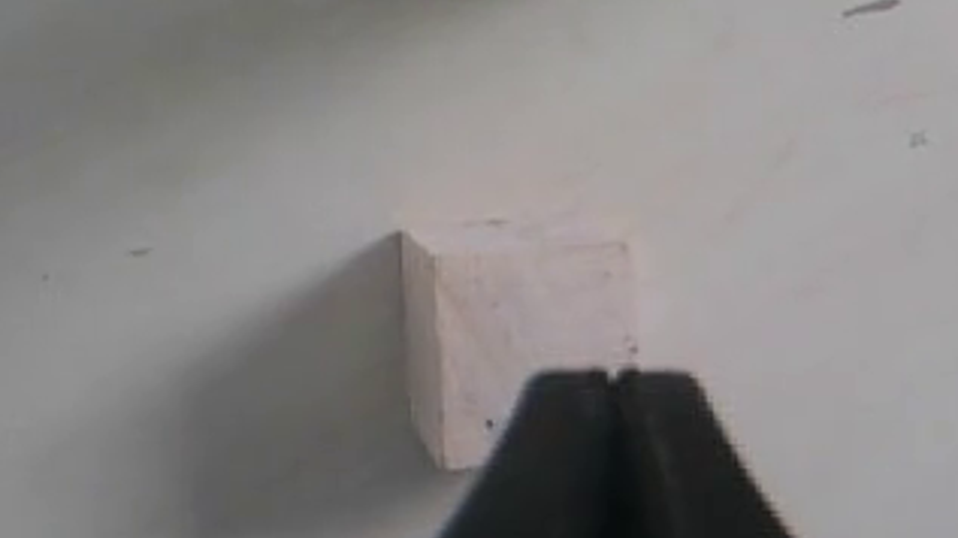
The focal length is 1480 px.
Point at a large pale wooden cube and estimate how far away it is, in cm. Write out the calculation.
Location: (506, 297)
Endpoints: (410, 349), (636, 337)
Span in the image = sqrt((636 - 410)**2 + (349 - 337)**2) = 226 px
True span ~ 4.4 cm
Depth = focal length * true span / span in the image = 1480 * 4.4 / 226 = 28.8 cm
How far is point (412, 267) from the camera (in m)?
0.29
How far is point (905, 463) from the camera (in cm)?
34.0
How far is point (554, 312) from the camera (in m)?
0.28
